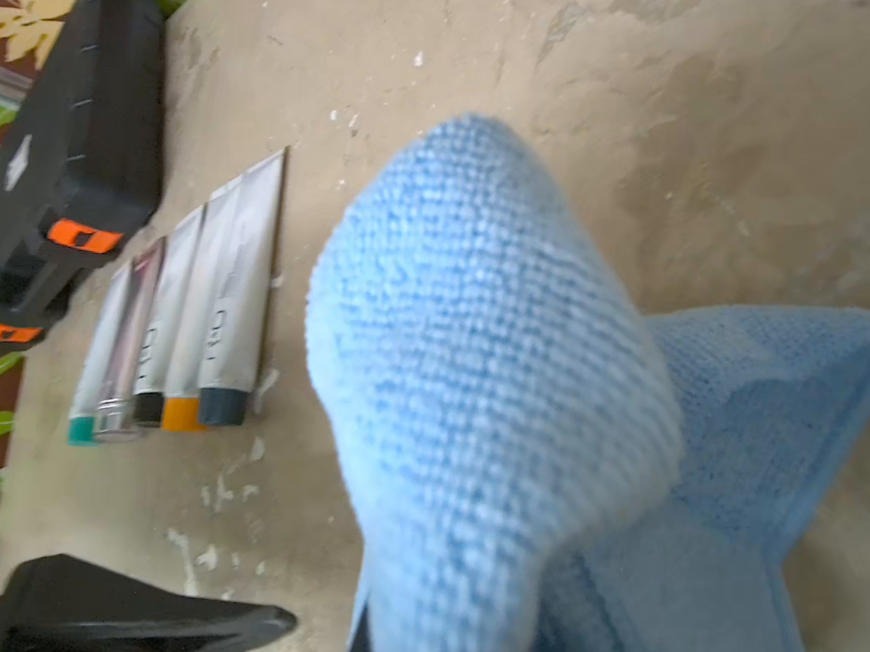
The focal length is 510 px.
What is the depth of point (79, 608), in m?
0.16
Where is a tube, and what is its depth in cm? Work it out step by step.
Pixel: (160, 337)
Edges: (142, 426), (184, 217)
Size in pixels = sqrt((184 - 142)^2 + (426 - 217)^2) = 213 px
Real size: about 15.9 cm
Distance = focal length * real size / size in pixels = 510 * 15.9 / 213 = 38.1 cm
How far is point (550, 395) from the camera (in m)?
0.06
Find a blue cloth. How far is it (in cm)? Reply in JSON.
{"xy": [491, 368], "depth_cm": 5.8}
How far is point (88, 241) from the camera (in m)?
0.48
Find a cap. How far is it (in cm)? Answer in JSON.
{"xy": [220, 403], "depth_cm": 30.1}
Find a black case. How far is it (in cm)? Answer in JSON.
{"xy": [74, 196], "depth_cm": 43.1}
